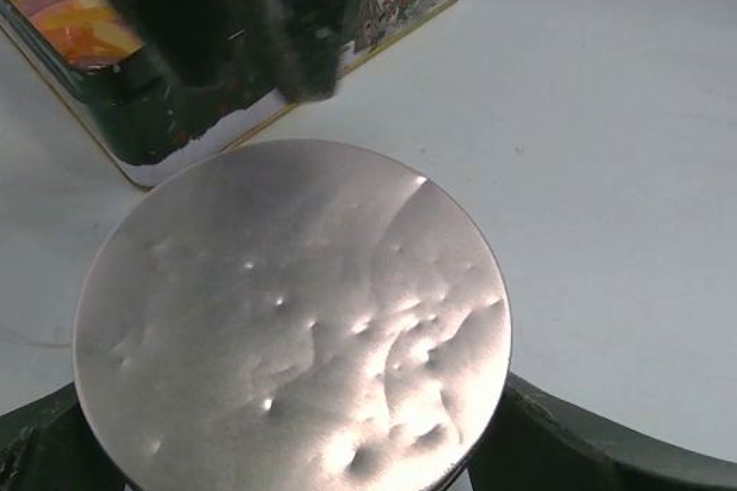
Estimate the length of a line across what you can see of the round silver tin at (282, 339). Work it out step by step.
Real size: about 7.7 cm
Edge pixels: (95, 263), (487, 424)
Size in the image = sqrt((487 - 95)^2 + (424 - 263)^2) = 424 px
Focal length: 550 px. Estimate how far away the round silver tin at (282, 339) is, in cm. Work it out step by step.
Distance = focal length * real size / size in the image = 550 * 7.7 / 424 = 10.0 cm
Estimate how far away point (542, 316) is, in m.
0.17
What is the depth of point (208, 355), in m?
0.10
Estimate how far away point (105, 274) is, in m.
0.10
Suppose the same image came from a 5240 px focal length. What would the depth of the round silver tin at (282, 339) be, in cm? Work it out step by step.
Distance = focal length * real size / size in the image = 5240 * 7.7 / 424 = 95.2 cm
